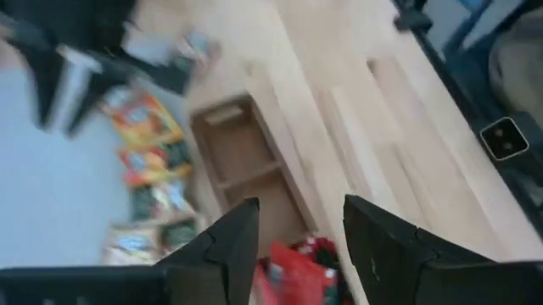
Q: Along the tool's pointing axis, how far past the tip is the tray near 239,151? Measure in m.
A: About 0.210 m.
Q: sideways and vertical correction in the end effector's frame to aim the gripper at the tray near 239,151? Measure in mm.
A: Left 51 mm and down 51 mm.
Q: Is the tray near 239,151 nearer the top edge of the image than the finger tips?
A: Yes.
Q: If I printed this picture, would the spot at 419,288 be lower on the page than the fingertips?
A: Yes.
